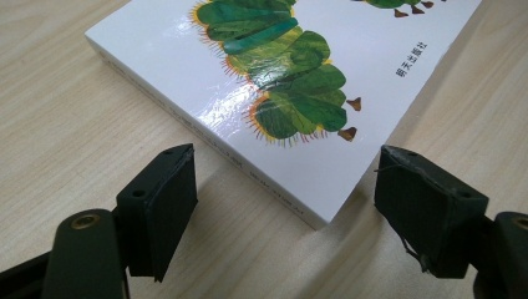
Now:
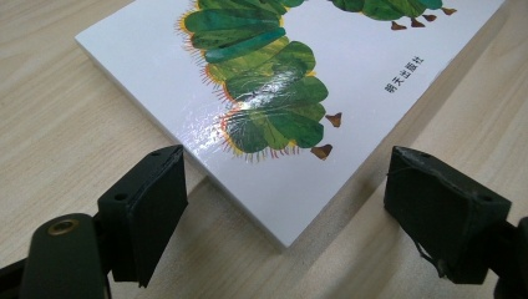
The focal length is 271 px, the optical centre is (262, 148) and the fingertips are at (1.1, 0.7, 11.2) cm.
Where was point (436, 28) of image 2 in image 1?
[434, 14]
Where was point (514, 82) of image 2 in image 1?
[500, 57]
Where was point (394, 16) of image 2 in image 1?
[395, 4]
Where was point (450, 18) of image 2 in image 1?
[445, 4]
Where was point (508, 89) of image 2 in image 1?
[494, 63]
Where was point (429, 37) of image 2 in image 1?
[429, 23]
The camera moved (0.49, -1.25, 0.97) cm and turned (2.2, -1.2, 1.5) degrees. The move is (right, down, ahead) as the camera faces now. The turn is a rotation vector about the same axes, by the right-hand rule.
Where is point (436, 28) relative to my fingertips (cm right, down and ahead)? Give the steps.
In image 1: (434, 14)
Lens distortion: small
Corrected for the turn = (434, 14) rotated by (-2.2, 1.2, -1.5) degrees = (435, 21)
Disparity in y = 21 - 28 = -7 px, too small to triangulate
Estimated depth ~ 11.3 cm
Right of the camera = (x - centre x) * depth / focal length = (436 - 262) * 11.3 / 271 = 7.3 cm
Down from the camera = (y - centre y) * depth / focal length = (28 - 148) * 11.3 / 271 = -5.0 cm
From the fingertips = (right, down, depth) - fingertips = (7.3, -5.0, 11.3) - (1.1, 0.7, 11.2) = (6.2, -5.7, 0.1) cm
If I closed now, would that point be between the fingertips? no
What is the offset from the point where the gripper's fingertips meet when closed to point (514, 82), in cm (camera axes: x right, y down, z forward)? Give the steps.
In image 1: (500, 57)
Lens distortion: small
Corrected for the turn = (500, 57) rotated by (-2.2, 1.2, -1.5) degrees = (505, 61)
Disparity in y = 61 - 82 = -21 px
Pixels from centre = 61 - 148 = -87 px
Depth = (focal length * move down - pixels from centre * move ahead) / disparity = (271 * (-1.25) - (-87) * 0.97) / (-21) = (-338.75 - (-84.39)) / (-21) = -254.36 / (-21) = 12.1 cm
Right of the camera ~ 11.4 cm
Down from the camera ~ -3.0 cm
From the fingertips = (right, down, depth) - fingertips = (11.4, -3.0, 12.1) - (1.1, 0.7, 11.2) = (10.3, -3.7, 0.9) cm
If I closed now, would that point be between the fingertips? no
